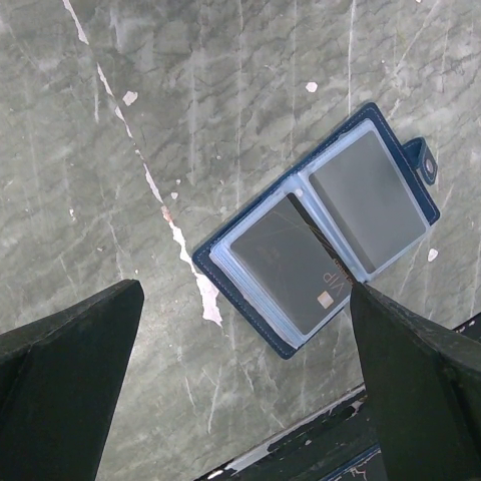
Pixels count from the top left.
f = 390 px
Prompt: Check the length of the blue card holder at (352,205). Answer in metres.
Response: 0.172

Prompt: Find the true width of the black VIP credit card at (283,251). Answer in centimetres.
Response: 5.1

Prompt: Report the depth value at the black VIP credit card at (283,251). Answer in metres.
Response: 0.256

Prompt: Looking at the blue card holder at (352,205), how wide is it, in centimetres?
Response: 9.8

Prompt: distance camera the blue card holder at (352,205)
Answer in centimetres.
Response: 26.4

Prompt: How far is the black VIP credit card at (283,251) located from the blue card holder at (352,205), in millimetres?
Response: 56

